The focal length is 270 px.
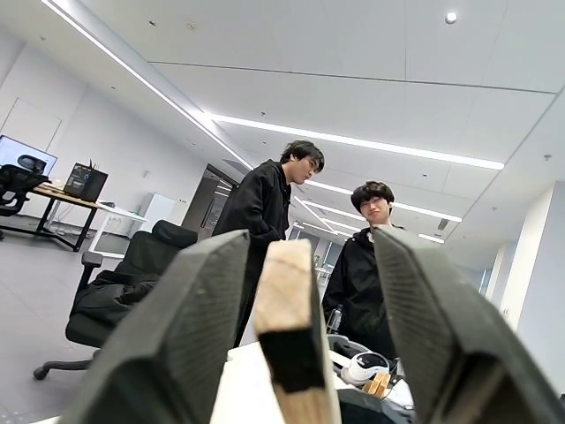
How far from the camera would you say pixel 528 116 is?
7.203 feet

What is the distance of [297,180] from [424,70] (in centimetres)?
164.5

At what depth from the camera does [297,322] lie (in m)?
0.08

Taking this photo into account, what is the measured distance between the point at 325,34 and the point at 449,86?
1.11 meters

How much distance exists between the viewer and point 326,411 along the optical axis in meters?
0.09

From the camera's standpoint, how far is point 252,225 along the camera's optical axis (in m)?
1.07

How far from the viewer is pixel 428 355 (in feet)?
0.21

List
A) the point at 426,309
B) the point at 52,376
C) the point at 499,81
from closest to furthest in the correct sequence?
1. the point at 426,309
2. the point at 52,376
3. the point at 499,81

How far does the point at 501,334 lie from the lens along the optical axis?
0.05 metres

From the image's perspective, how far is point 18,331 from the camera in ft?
5.24

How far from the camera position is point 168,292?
0.205 ft

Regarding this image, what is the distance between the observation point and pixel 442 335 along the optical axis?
5.6 cm

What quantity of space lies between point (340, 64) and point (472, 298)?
9.116 feet

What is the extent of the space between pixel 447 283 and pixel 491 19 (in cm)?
238.5

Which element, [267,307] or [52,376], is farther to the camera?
[52,376]

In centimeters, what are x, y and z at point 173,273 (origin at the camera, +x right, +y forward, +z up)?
(-3.1, 6.8, -1.2)

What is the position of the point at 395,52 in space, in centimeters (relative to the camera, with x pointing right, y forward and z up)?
(78.2, 211.2, 136.9)

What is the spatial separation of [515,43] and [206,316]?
2.53 metres

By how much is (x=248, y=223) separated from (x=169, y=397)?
103.1 centimetres

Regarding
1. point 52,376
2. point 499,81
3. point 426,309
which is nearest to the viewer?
point 426,309

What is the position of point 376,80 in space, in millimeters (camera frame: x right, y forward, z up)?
(730, 2426, 1315)

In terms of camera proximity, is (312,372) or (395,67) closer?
(312,372)
